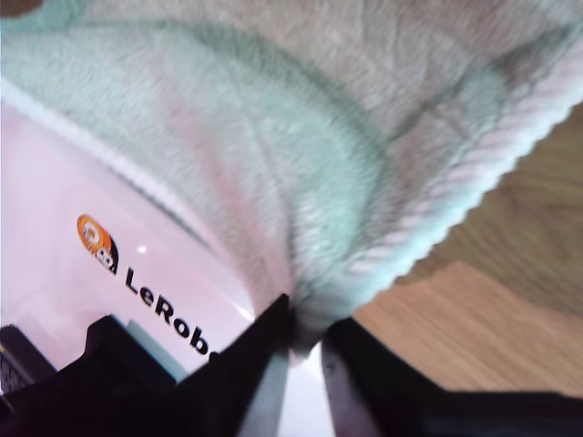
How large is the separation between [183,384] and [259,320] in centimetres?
3.3

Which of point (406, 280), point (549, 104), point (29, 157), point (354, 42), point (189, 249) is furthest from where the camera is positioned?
point (29, 157)

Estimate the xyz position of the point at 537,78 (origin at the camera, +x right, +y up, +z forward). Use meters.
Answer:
(0.074, 0.044, 0.127)

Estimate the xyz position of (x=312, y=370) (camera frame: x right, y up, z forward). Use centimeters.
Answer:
(0.9, -8.8, 24.3)

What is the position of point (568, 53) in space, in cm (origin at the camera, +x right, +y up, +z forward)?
(8.1, 5.0, 12.3)

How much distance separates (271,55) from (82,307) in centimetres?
27.8

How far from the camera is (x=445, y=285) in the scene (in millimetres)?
176

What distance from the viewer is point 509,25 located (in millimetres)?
129

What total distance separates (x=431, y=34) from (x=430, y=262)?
90mm

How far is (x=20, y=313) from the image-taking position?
16.47 inches

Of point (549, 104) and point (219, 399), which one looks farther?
point (549, 104)

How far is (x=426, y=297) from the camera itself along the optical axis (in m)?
0.184

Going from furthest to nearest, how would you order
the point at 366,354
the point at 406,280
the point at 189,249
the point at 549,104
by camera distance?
the point at 189,249 > the point at 406,280 > the point at 549,104 > the point at 366,354

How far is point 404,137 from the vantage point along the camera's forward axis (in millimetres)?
153

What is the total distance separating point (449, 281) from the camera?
0.574 ft

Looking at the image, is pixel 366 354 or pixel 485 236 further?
pixel 485 236

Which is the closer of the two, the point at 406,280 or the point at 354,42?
the point at 354,42

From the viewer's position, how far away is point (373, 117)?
15.9cm

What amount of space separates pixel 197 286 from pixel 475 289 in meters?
0.172

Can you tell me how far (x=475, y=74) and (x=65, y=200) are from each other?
0.304 metres

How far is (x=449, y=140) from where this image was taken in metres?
0.143

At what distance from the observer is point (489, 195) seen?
0.154m

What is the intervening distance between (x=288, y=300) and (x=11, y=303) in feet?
1.389
